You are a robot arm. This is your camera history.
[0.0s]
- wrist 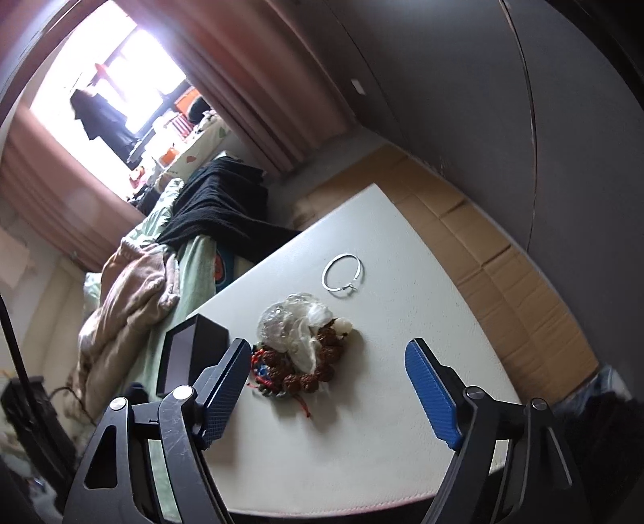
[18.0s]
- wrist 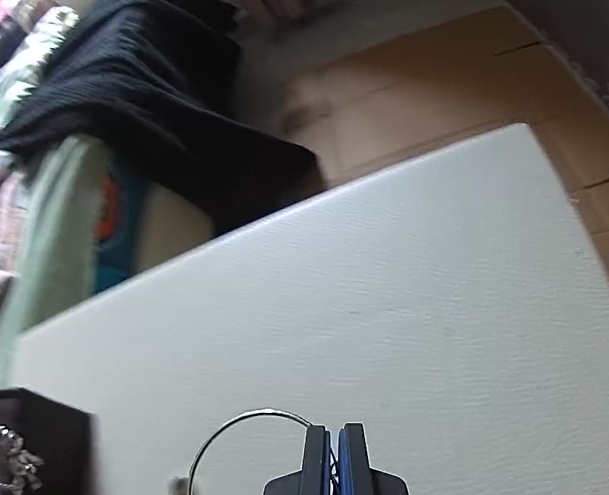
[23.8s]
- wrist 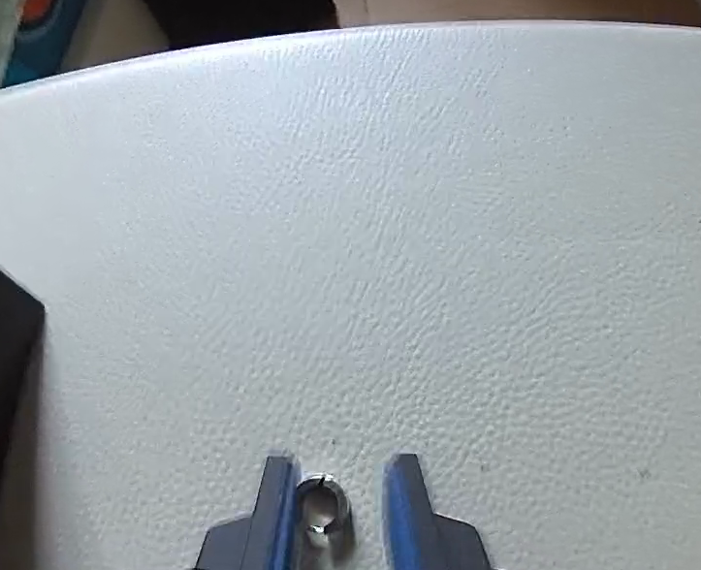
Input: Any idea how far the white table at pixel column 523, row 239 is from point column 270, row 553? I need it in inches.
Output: approx 3.8 inches
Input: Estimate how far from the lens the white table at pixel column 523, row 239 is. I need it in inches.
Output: Approximately 5.7 inches.
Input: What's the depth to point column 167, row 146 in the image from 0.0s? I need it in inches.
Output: I'd estimate 69.4 inches.
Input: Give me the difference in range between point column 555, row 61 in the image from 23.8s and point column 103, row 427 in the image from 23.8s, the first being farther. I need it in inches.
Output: Point column 555, row 61 in the image from 23.8s is farther by 1.2 inches.
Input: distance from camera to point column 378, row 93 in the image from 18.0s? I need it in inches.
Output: Approximately 39.4 inches.
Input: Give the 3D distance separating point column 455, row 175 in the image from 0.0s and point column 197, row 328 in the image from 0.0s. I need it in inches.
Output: About 34.7 inches apart.
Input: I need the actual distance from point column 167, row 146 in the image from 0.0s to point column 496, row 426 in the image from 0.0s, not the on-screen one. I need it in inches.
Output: It comes to 103.9 inches.
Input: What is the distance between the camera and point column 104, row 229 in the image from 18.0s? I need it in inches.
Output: The camera is 22.4 inches from point column 104, row 229 in the image from 18.0s.
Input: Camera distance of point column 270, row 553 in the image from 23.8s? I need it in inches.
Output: It's roughly 3.4 inches from the lens.
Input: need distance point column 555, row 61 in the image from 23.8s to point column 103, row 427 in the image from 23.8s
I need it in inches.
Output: I get 6.5 inches.
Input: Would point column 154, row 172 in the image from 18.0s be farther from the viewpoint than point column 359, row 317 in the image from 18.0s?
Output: Yep.
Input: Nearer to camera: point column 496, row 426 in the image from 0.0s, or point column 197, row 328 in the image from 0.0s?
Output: Point column 496, row 426 in the image from 0.0s is nearer.
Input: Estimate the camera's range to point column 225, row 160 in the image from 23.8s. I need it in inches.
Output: It's roughly 6.5 inches from the lens.
